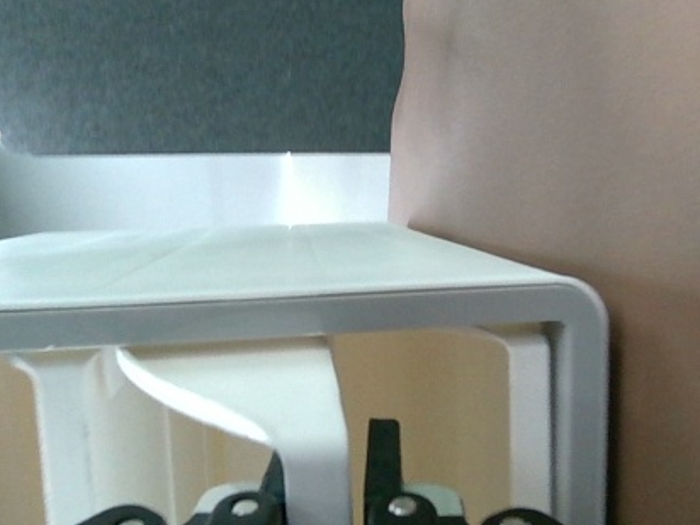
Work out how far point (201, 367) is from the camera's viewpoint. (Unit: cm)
16.9

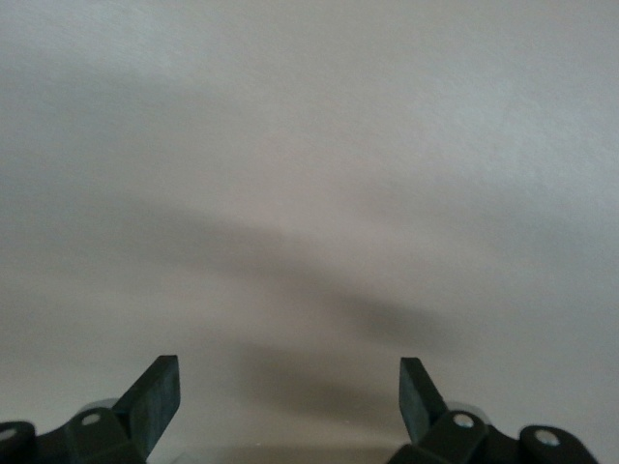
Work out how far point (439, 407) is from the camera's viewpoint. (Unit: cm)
11.6

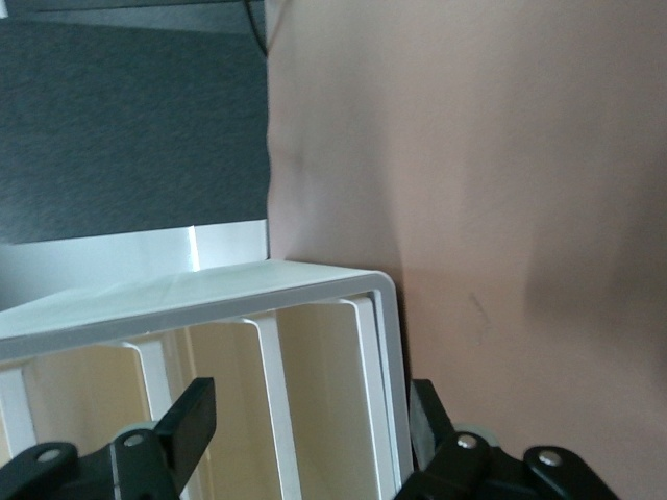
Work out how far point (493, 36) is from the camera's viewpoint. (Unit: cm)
16.9

